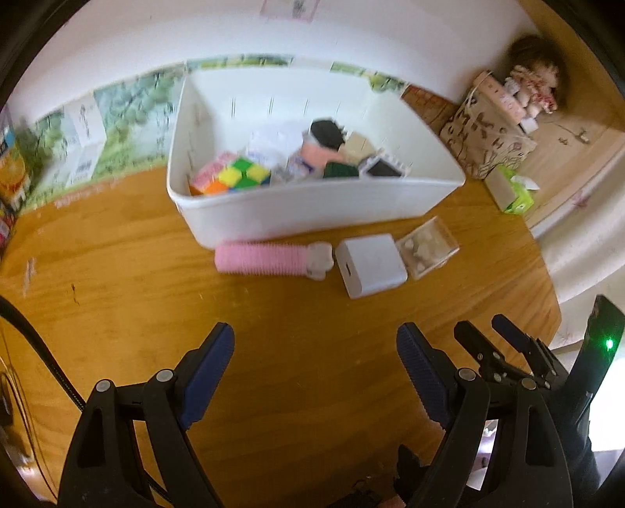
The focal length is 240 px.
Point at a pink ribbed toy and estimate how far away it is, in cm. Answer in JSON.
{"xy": [269, 259], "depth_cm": 20.4}
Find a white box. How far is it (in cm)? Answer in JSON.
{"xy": [371, 266], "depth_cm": 21.6}
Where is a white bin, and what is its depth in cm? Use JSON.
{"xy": [312, 210], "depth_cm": 20.3}
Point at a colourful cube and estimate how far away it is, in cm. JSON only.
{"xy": [234, 178], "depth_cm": 19.0}
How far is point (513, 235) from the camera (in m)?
0.383
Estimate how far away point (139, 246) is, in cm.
19.9
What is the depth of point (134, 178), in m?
0.229
